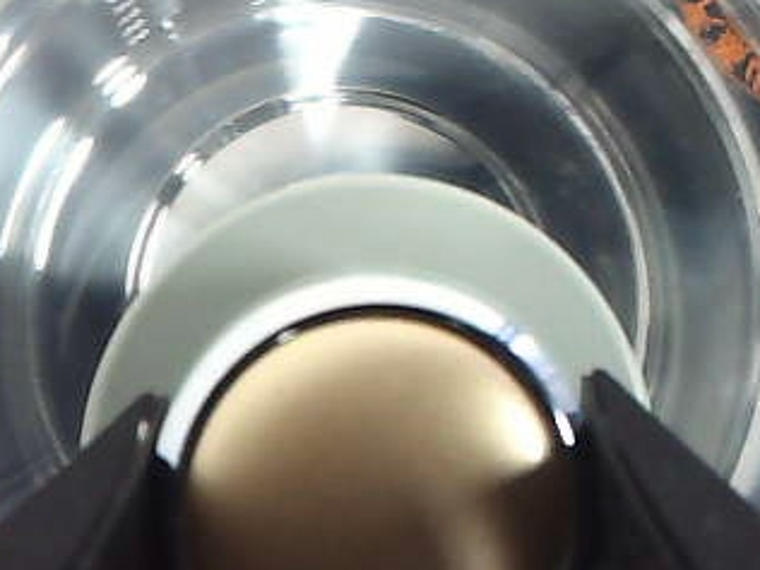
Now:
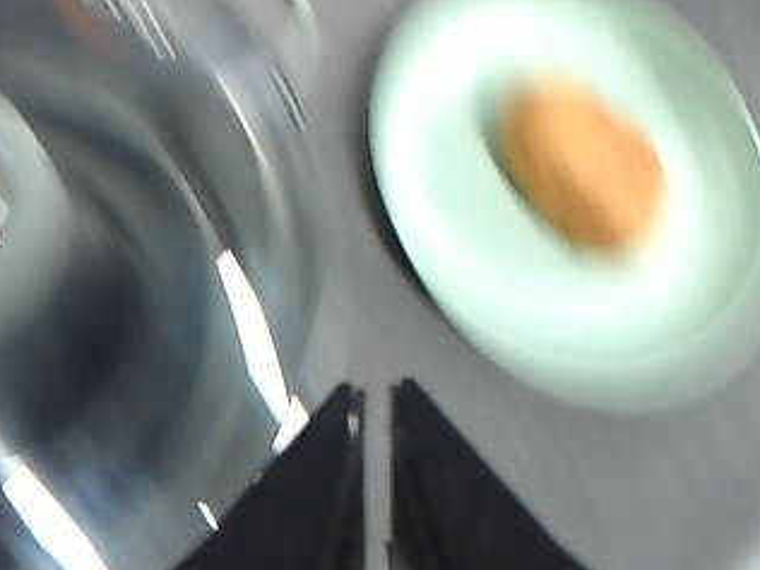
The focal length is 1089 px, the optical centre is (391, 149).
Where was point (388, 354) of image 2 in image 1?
out of view
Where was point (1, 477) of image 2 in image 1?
hidden
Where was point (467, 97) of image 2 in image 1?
out of view
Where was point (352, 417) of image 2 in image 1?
on the gripper
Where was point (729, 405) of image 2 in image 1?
out of view
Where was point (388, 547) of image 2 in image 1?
on the gripper
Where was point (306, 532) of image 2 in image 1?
on the gripper
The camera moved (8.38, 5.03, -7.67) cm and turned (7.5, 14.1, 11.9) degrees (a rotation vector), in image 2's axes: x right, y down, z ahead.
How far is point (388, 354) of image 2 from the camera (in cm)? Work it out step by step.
Same point in image 1: out of view, so can't triangulate
Depth ~ 48.9 cm
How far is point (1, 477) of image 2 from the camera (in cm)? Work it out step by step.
Same point in image 1: hidden, so can't triangulate
Depth ~ 40.2 cm
